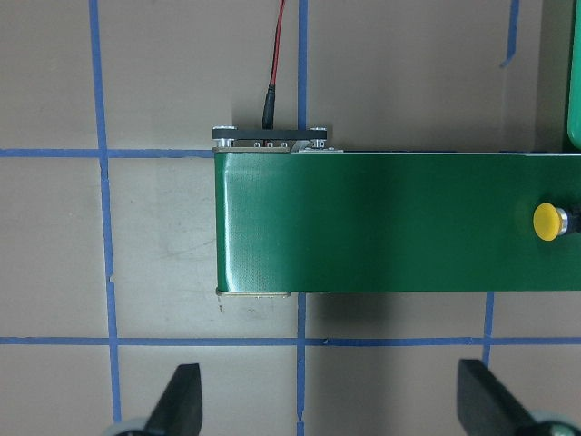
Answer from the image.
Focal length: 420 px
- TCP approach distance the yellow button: 281 millimetres
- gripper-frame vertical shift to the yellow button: 24 millimetres up
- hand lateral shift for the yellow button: 249 millimetres to the right
